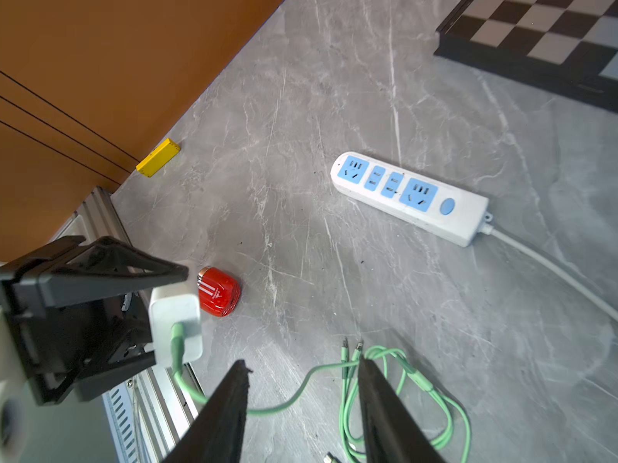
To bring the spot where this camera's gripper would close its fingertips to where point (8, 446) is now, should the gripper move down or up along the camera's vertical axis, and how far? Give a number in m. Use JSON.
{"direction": "down", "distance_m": 0.054}

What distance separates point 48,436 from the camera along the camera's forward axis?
0.42 meters

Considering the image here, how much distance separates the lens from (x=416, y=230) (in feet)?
1.08

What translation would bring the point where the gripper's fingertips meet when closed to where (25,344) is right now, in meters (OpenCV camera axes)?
(-0.185, 0.020, 0.071)

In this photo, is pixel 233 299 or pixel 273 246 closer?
pixel 233 299

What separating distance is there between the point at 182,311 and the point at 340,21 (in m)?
0.56

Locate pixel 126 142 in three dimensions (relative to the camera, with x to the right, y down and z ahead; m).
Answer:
(-0.423, -0.194, 0.590)

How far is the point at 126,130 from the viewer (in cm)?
57.6

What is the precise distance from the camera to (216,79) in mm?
581

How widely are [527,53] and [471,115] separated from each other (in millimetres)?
80

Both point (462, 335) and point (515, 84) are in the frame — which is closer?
point (462, 335)

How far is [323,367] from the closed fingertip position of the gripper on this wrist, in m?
0.24

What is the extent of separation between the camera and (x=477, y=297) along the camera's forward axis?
0.938 ft

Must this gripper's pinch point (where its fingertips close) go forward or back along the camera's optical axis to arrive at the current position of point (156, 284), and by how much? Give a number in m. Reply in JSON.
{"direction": "forward", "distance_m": 0.088}

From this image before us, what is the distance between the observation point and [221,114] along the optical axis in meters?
0.54

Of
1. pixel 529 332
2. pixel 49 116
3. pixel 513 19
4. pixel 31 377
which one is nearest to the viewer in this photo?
pixel 31 377

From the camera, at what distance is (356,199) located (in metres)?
0.37

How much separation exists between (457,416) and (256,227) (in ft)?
1.07

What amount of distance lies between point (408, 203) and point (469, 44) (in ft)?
0.75

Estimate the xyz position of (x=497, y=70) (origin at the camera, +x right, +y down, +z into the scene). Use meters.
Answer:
(0.253, -0.203, 0.351)

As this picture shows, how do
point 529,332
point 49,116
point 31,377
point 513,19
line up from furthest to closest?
point 49,116 → point 513,19 → point 529,332 → point 31,377

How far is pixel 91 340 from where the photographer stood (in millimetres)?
200

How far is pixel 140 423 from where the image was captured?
373 millimetres

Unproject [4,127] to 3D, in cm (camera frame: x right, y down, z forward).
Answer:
(-54.4, -17.2, 44.7)

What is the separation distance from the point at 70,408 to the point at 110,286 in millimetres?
433

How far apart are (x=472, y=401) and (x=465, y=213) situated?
0.18m

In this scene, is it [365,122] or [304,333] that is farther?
[365,122]
